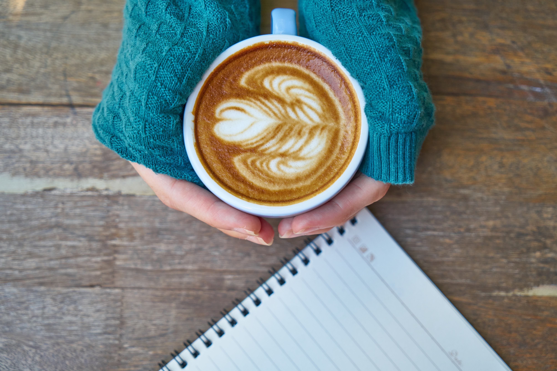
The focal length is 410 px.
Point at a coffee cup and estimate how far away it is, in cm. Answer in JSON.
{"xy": [275, 123], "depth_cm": 23.9}
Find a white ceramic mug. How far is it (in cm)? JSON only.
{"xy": [287, 35], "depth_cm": 24.2}
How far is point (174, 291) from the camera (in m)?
0.29
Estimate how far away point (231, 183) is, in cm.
23.5
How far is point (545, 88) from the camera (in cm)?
30.9
